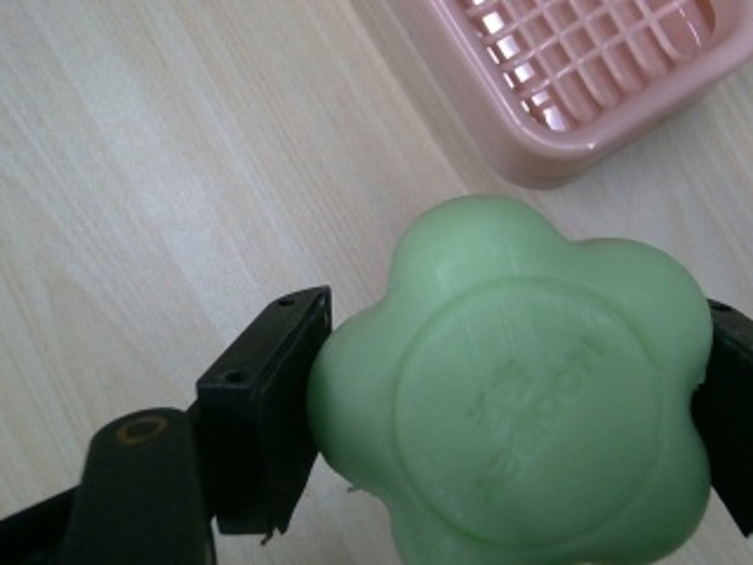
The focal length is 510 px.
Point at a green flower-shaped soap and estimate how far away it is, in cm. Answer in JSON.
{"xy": [502, 387], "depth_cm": 6.9}
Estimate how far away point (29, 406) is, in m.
0.17
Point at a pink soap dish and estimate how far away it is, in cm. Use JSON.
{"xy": [563, 74], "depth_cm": 15.3}
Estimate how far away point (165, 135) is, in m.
0.17
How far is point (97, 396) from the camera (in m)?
0.17
